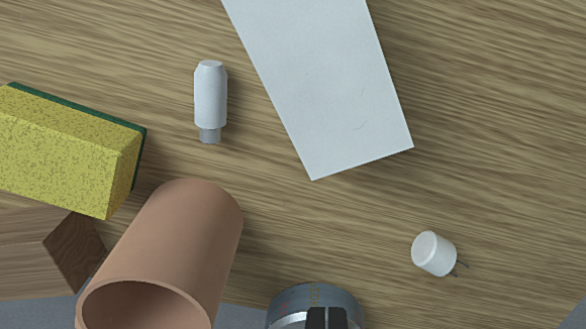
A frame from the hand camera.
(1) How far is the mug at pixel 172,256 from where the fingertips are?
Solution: roughly 0.135 m
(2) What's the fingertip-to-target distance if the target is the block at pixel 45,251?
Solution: roughly 0.233 m
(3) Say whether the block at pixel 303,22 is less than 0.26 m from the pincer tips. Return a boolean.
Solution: true
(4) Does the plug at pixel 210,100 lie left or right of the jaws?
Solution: left
